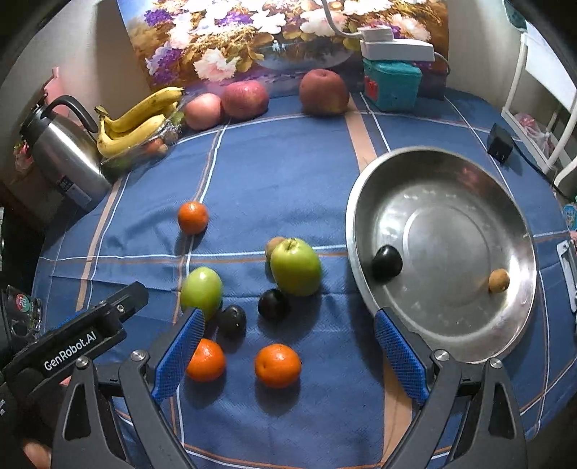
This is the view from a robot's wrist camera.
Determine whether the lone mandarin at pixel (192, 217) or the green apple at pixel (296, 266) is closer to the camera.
The green apple
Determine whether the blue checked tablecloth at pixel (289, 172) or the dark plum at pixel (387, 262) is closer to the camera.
The dark plum
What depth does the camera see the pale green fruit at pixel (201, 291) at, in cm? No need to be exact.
17 cm
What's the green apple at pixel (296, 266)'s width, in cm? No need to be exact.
4 cm
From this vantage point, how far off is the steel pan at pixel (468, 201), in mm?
196 mm
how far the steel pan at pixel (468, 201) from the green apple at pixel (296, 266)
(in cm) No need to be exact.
23 cm
